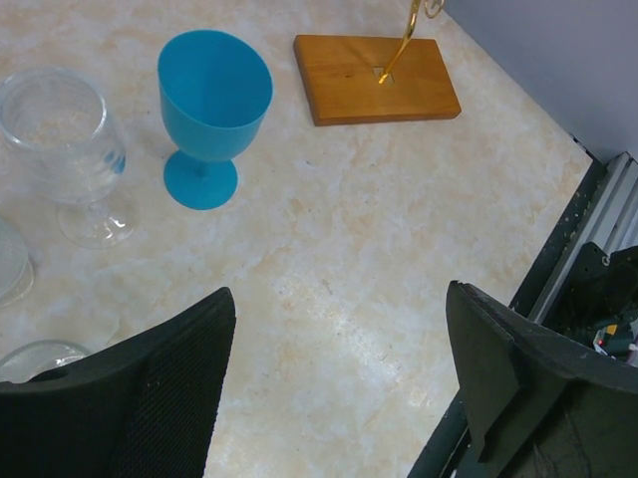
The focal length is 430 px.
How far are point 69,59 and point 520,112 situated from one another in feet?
1.983

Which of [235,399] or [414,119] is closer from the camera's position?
[235,399]

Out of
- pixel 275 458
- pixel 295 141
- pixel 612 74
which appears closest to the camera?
pixel 275 458

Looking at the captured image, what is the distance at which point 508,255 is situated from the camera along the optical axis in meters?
0.557

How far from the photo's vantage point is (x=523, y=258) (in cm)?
56.3

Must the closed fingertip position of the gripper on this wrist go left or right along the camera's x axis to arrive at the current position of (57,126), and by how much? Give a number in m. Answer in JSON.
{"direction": "left", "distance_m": 0.169}

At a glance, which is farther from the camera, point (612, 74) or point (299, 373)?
point (612, 74)

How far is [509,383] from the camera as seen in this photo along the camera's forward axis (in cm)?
9.1

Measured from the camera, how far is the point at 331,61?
1.775 feet

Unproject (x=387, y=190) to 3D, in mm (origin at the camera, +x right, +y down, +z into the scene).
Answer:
(85, -60, 531)

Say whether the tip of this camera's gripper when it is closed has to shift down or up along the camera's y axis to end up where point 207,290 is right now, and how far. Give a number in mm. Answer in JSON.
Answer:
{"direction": "down", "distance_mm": 31}

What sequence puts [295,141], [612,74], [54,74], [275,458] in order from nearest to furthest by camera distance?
1. [54,74]
2. [275,458]
3. [295,141]
4. [612,74]

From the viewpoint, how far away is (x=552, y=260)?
1.911 ft

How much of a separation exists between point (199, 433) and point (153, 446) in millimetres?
29

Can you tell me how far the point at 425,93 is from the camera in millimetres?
573

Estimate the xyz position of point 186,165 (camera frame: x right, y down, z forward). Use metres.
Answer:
(-0.138, -0.077, 0.461)

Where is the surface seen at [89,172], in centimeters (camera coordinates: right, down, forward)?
(-14.9, -4.3, 28.8)

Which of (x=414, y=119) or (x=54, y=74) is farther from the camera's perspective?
(x=414, y=119)

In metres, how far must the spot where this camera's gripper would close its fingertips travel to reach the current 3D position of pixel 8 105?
0.238

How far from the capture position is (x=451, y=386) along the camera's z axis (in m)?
0.475

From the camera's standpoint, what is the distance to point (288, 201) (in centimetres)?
48.8

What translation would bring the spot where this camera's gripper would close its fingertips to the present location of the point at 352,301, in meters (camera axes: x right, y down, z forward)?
(0.028, 0.049, 0.324)

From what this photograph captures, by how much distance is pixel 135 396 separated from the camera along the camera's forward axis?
77 millimetres

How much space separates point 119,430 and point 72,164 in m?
0.245

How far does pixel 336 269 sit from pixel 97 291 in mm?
234

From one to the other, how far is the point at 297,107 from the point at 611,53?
19.14 inches

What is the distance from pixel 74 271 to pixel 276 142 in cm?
24.6
